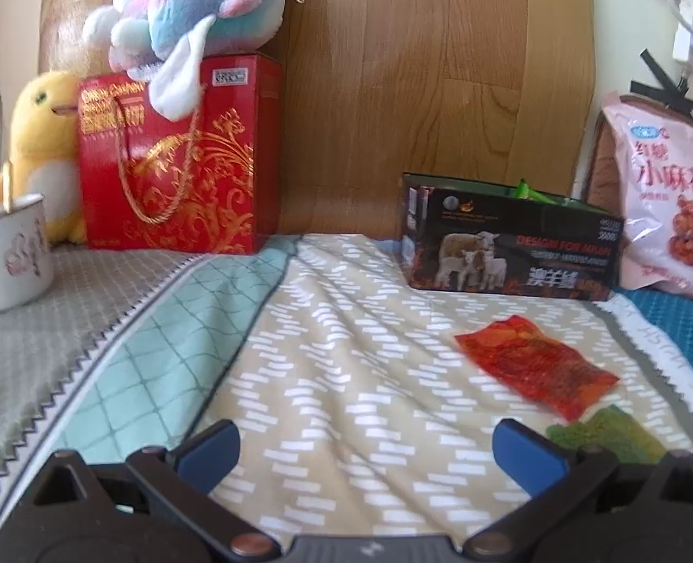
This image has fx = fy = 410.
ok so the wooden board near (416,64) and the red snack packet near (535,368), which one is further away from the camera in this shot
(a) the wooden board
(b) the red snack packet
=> (a)
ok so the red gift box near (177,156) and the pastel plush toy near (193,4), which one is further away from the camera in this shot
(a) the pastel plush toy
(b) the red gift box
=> (b)
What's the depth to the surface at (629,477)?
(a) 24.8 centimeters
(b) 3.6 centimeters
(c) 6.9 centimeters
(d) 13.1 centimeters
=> (c)
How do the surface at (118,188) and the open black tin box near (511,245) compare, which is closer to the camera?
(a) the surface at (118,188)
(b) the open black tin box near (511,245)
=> (b)
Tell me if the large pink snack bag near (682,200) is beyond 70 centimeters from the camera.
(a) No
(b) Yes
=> (a)
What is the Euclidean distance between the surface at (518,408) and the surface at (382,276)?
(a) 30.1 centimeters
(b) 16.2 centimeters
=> (b)
